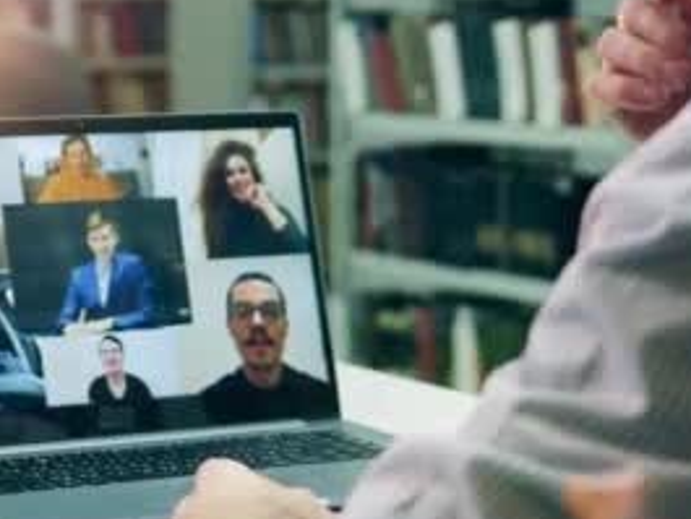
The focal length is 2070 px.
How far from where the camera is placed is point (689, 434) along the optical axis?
74 cm

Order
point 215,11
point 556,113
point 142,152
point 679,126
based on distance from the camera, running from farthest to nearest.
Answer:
point 215,11 > point 556,113 > point 142,152 > point 679,126

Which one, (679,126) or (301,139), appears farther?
(301,139)

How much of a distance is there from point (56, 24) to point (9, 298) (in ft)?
15.1

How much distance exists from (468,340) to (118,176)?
303 cm

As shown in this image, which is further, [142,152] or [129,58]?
[129,58]

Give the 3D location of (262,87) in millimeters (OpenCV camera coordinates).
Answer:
(-252, -521, 6247)

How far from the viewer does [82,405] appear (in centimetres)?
148

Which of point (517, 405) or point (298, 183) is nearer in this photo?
point (517, 405)

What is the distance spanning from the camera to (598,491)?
75 cm

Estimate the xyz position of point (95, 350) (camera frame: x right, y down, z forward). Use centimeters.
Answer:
(-18, 7, 149)

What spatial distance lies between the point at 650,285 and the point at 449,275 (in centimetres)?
381

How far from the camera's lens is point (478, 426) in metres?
0.79

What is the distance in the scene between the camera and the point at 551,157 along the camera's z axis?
469cm

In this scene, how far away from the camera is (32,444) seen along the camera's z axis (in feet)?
4.78

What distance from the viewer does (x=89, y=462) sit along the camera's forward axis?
1421 mm

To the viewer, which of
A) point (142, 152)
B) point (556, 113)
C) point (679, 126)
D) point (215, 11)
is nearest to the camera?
point (679, 126)

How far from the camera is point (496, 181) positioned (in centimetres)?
444

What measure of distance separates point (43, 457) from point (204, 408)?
0.46 ft

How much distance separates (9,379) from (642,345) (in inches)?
31.3

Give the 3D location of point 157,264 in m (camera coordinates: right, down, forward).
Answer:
(-0.14, 0.00, 1.53)

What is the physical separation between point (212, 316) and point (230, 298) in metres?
0.02

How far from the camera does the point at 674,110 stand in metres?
1.47
